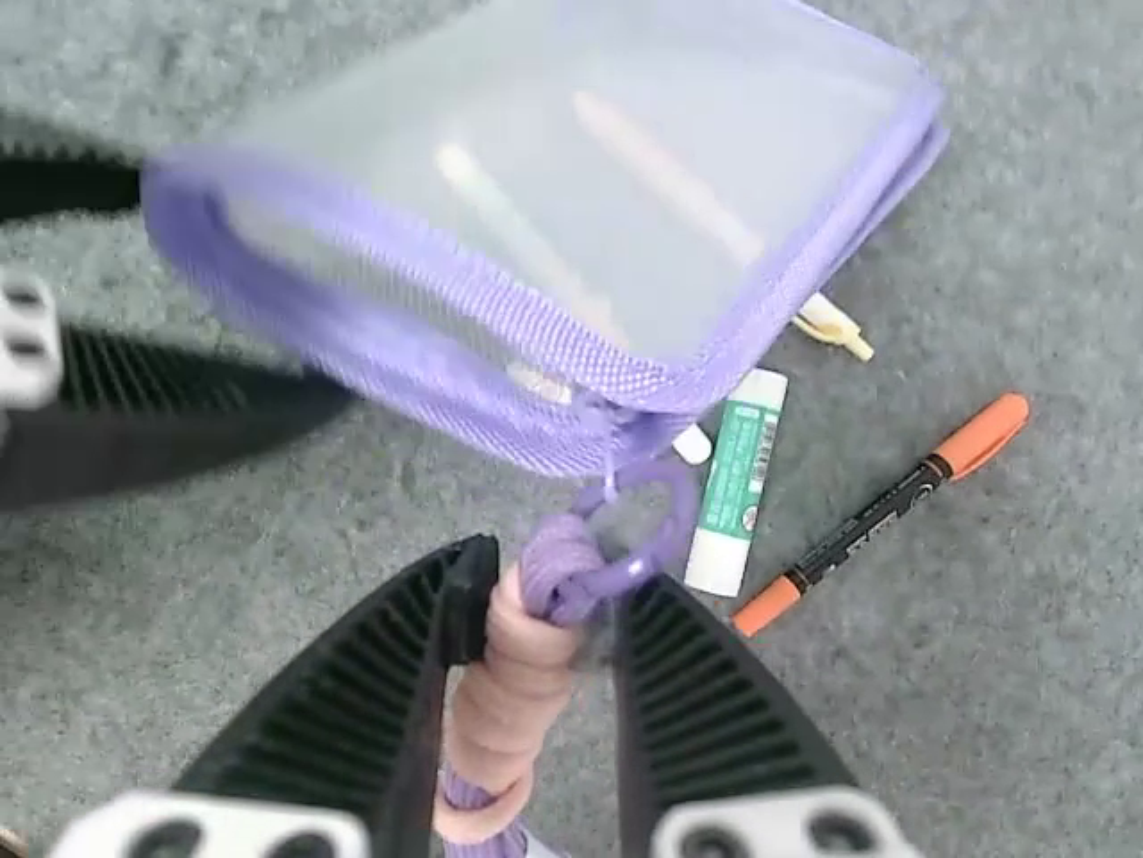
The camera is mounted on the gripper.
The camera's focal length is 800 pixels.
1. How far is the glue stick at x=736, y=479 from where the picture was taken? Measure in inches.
approximately 11.7 inches
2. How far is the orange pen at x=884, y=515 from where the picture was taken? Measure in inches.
approximately 12.0 inches
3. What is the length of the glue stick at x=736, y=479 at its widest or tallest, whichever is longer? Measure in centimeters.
approximately 8.5 centimeters
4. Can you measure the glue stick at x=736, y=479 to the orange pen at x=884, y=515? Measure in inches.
approximately 2.3 inches
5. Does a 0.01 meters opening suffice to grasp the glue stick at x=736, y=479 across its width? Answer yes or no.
no
